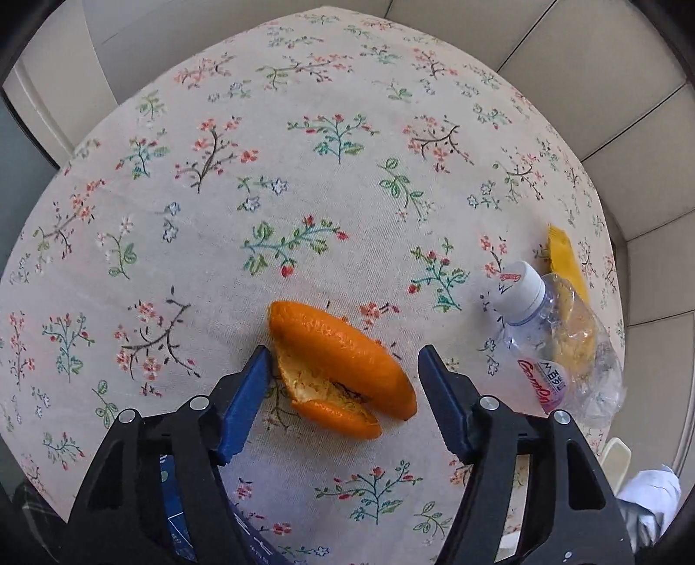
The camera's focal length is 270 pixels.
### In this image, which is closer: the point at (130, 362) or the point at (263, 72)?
The point at (130, 362).

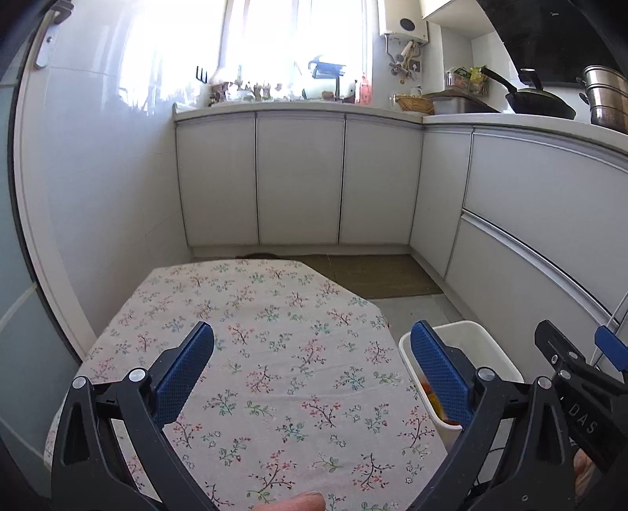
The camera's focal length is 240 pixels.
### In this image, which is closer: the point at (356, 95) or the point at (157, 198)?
The point at (157, 198).

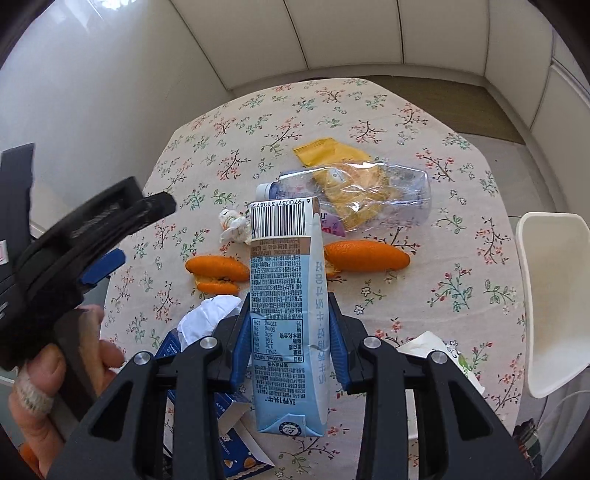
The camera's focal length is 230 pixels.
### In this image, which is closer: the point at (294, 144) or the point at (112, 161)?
The point at (294, 144).

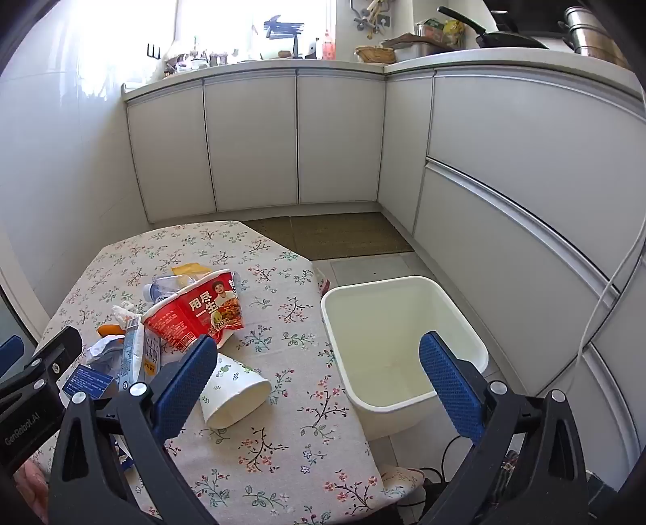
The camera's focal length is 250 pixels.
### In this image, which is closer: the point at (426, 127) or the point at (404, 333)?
The point at (404, 333).

